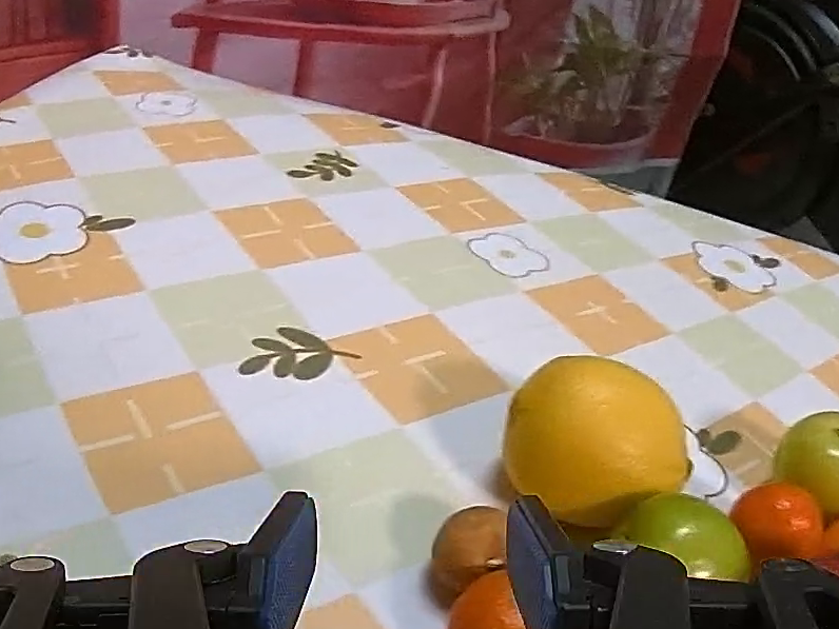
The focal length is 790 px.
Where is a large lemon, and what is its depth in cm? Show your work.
Pixel: (594, 439)
Edge pixels: (511, 483), (666, 394)
Size in the image = sqrt((666 - 511)^2 + (483 - 394)^2) = 179 px
Real size: about 6.0 cm
Depth = focal length * real size / size in the image = 790 * 6.0 / 179 = 26.5 cm
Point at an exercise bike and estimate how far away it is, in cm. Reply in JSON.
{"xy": [771, 154], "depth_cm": 133.7}
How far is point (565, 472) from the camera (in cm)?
24.4
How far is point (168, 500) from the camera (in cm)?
24.5
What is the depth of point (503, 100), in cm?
109.7
